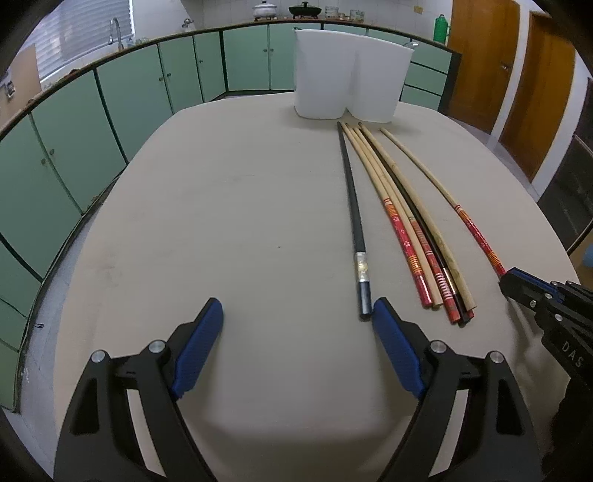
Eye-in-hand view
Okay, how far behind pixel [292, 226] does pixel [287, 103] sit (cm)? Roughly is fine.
15 centimetres.

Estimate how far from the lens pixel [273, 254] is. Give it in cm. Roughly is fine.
14 centimetres.

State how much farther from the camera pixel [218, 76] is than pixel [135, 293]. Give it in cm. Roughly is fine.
150 centimetres.

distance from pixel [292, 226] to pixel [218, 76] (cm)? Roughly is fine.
226 centimetres.

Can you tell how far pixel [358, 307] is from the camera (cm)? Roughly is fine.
12 centimetres.

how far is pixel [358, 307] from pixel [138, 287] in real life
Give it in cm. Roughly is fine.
14 centimetres.

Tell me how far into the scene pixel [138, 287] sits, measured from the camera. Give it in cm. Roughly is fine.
13 centimetres.

